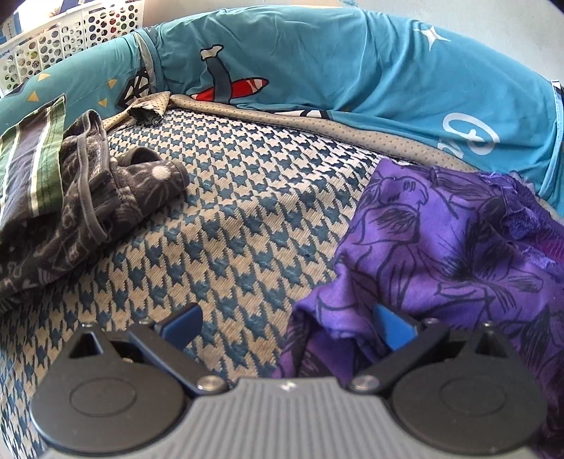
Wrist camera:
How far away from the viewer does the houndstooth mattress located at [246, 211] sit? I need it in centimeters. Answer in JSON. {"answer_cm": 20.9}
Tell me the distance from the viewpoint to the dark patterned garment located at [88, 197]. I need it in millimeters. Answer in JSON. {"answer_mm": 155}
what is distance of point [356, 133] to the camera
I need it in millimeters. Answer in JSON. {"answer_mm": 288}
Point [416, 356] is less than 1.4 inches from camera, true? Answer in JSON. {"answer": false}
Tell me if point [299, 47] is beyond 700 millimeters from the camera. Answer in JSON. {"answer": false}
